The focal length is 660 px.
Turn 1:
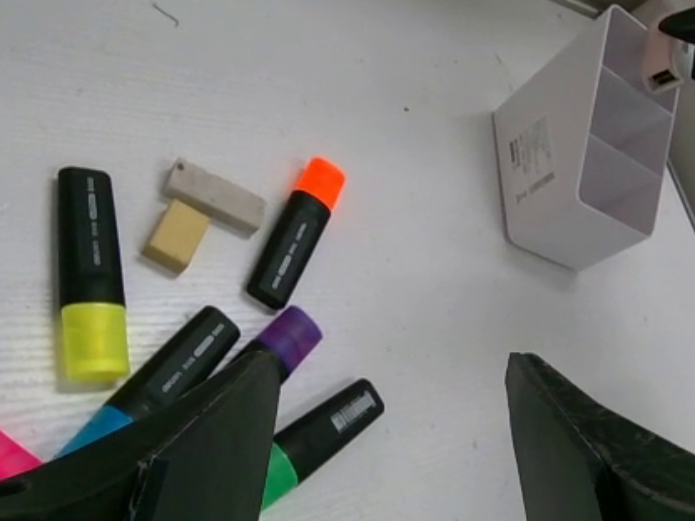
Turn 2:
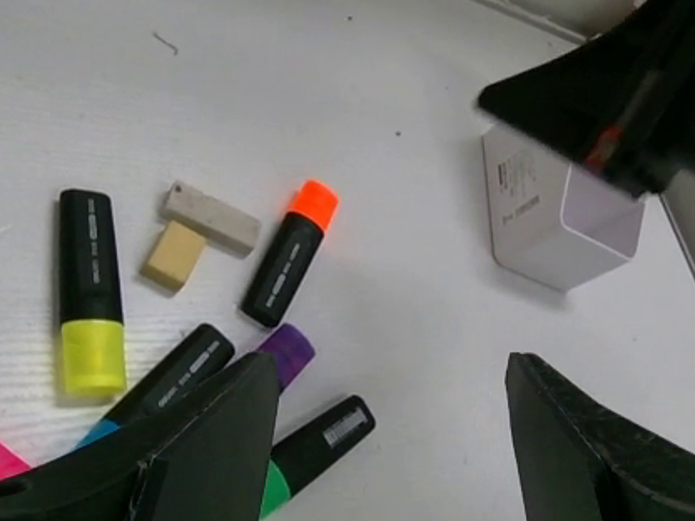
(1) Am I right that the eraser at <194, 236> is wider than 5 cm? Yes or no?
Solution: No.
